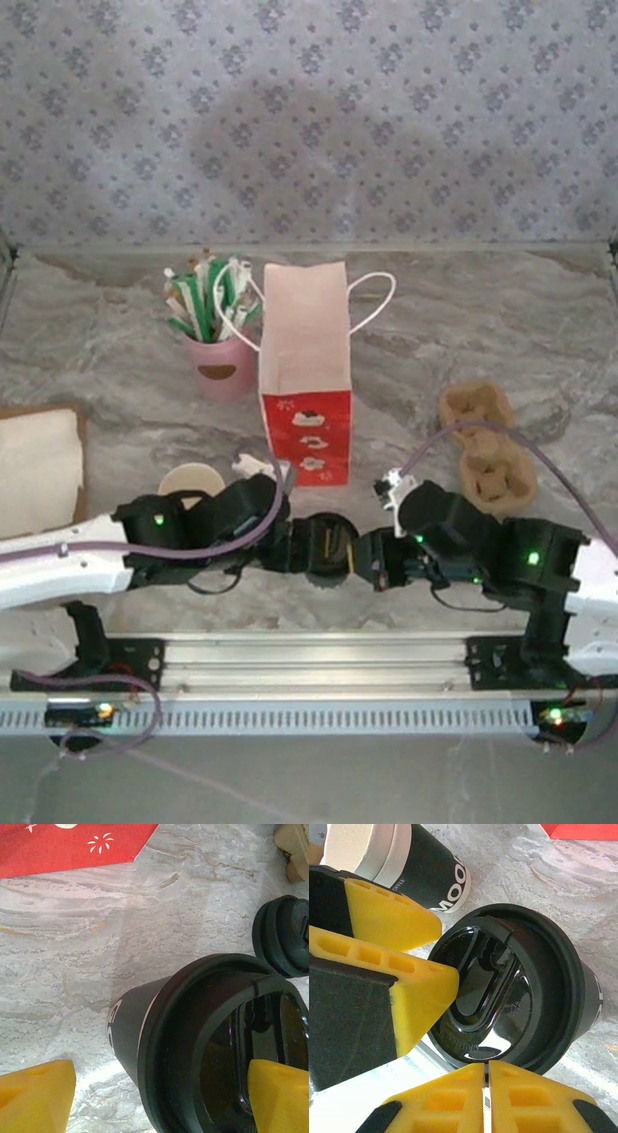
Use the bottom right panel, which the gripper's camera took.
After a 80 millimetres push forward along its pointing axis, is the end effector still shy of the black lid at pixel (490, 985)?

no

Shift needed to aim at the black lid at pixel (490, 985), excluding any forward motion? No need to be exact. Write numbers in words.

right by two millimetres, up by twenty-one millimetres

